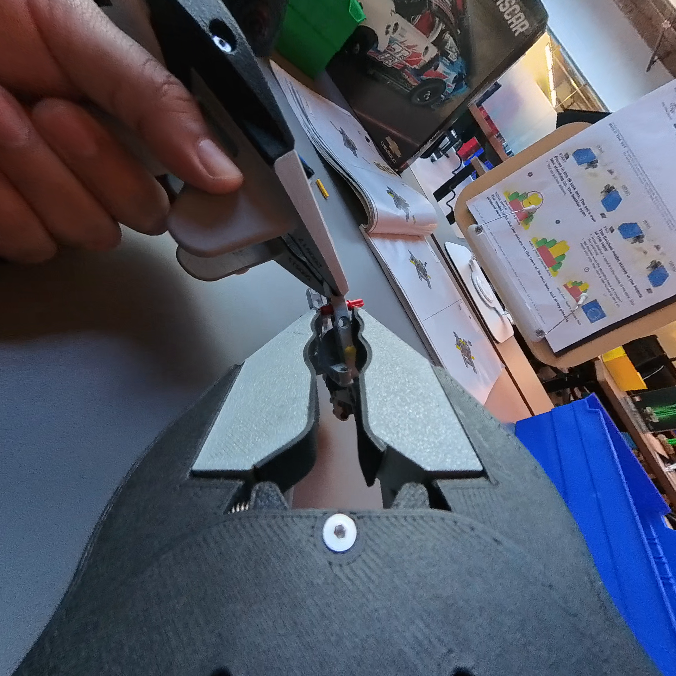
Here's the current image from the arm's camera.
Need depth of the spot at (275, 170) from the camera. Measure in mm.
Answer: That's 110 mm.
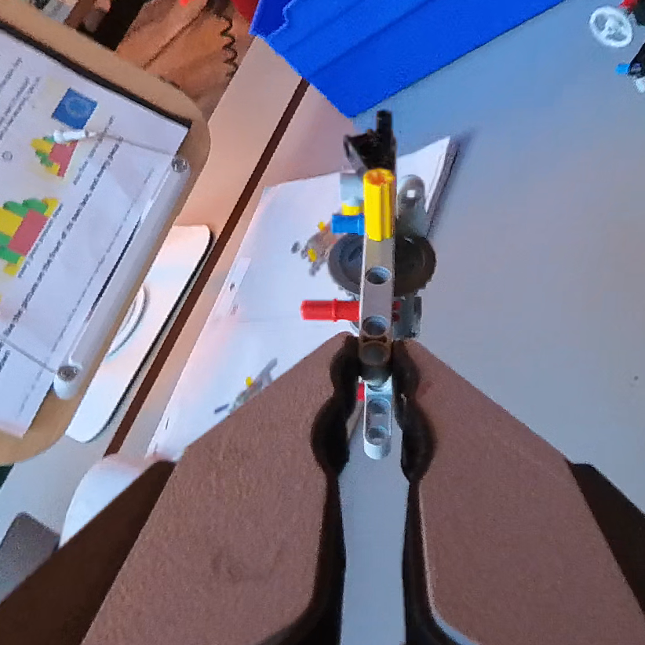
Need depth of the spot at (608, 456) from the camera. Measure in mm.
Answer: That's 249 mm.
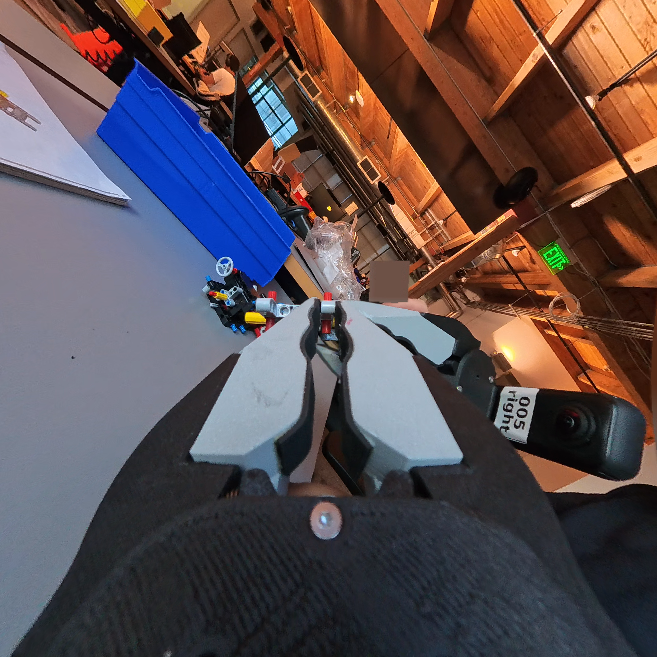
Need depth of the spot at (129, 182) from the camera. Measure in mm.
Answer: That's 349 mm.
